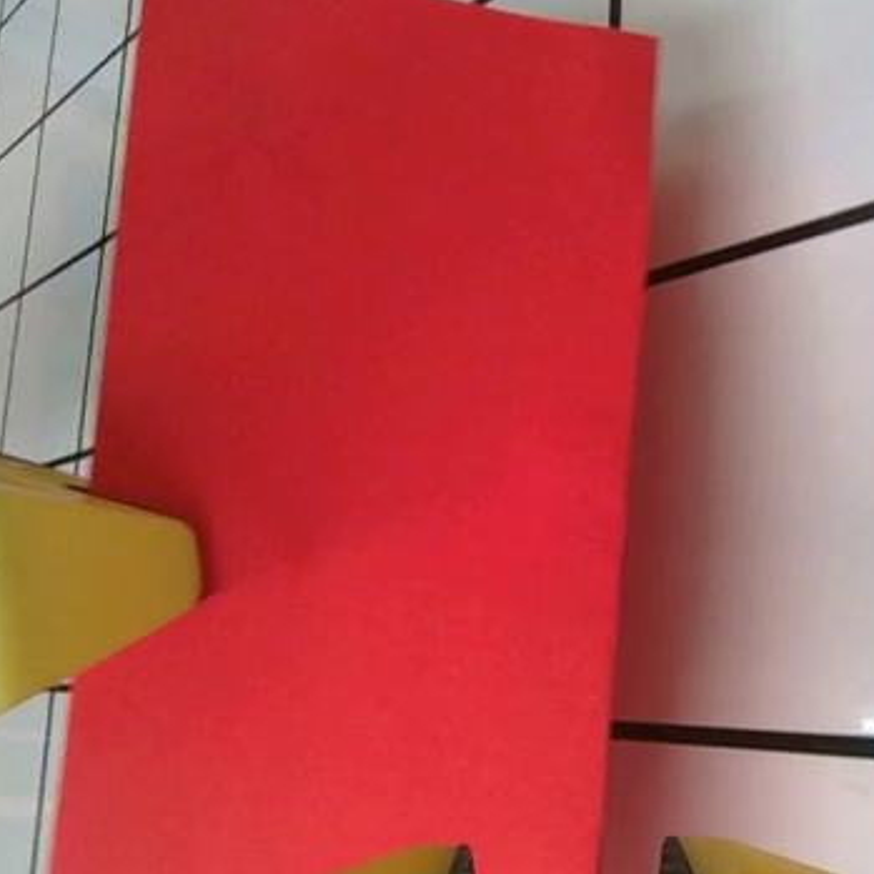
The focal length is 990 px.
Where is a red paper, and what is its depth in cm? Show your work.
Pixel: (379, 309)
Edge pixels: (126, 500), (619, 552)
Apparent span = sqrt((619 - 126)^2 + (552 - 500)^2) = 496 px
Actual span: about 8.6 cm
Distance = focal length * actual span / apparent span = 990 * 8.6 / 496 = 17.2 cm
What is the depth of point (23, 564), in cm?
14.4
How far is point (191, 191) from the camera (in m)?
0.170
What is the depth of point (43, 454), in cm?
46.2
